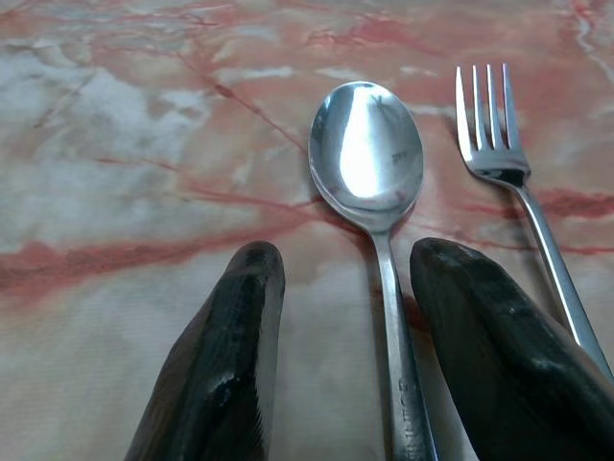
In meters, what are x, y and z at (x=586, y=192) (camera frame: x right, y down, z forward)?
(0.089, -0.011, 0.122)

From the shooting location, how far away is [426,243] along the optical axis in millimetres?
107

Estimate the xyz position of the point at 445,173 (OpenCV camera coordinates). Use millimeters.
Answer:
(45, -17, 127)

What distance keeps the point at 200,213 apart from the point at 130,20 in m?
0.132

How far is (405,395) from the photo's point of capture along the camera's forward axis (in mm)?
83

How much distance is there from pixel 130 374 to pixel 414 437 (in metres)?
0.065

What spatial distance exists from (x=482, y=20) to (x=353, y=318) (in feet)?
0.541

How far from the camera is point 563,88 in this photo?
15.0 centimetres

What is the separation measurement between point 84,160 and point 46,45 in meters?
0.087

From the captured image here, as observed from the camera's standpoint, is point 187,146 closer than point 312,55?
Yes

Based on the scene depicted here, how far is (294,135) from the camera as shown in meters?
0.138

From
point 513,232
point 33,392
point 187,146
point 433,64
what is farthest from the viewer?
point 433,64

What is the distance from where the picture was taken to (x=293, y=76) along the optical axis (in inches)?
6.24

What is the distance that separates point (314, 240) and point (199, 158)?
0.052 m

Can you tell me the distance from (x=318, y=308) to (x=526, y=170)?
8.2 centimetres

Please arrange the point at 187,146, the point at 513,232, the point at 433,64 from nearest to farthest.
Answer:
the point at 513,232
the point at 187,146
the point at 433,64

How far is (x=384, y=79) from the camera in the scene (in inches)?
6.16

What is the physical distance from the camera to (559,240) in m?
0.112

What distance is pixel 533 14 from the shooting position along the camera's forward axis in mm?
186

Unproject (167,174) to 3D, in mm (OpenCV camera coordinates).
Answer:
(-47, -17, 128)

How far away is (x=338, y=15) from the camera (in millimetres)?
188

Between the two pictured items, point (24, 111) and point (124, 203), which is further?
point (24, 111)

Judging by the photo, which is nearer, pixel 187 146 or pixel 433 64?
pixel 187 146
